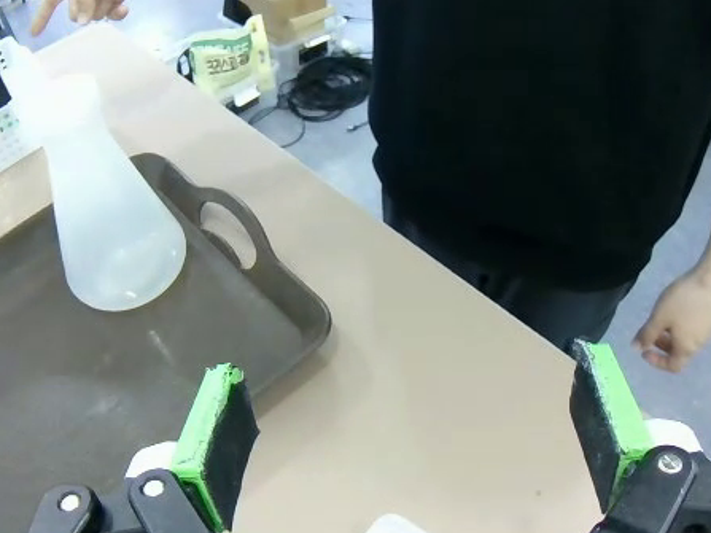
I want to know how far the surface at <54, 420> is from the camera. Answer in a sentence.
The surface at <54, 420> appears at a camera distance of 37.1cm.
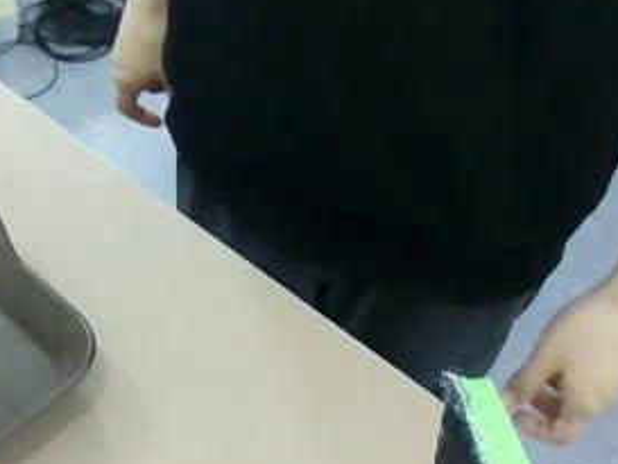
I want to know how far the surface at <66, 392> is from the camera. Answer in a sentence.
The surface at <66, 392> appears at a camera distance of 35.8cm.
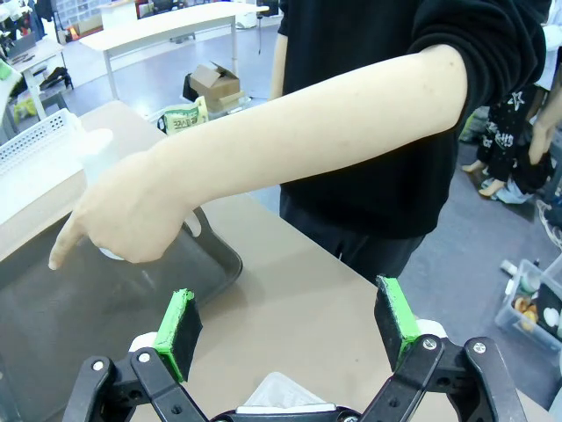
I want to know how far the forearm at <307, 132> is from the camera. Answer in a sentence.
The forearm at <307, 132> appears at a camera distance of 22.8cm.
